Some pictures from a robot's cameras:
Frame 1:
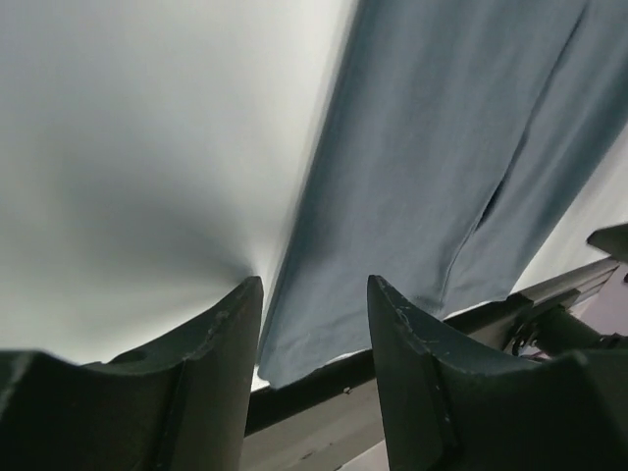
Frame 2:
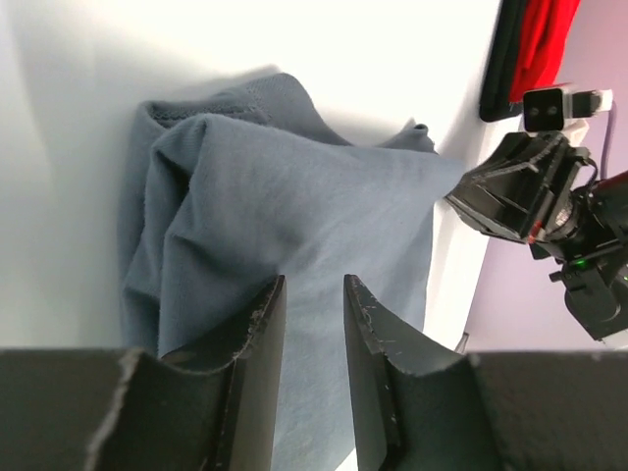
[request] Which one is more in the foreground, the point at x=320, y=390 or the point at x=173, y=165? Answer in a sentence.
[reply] It's the point at x=173, y=165.
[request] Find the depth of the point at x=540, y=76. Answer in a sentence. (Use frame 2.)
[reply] The depth is 381 millimetres.
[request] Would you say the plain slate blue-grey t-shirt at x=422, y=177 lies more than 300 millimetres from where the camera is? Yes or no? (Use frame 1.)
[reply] no
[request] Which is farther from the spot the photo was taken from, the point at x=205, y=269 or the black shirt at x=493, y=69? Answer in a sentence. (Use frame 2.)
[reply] The black shirt at x=493, y=69 sits farther back.
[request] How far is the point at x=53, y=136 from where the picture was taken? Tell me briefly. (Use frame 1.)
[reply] 80 millimetres, roughly.
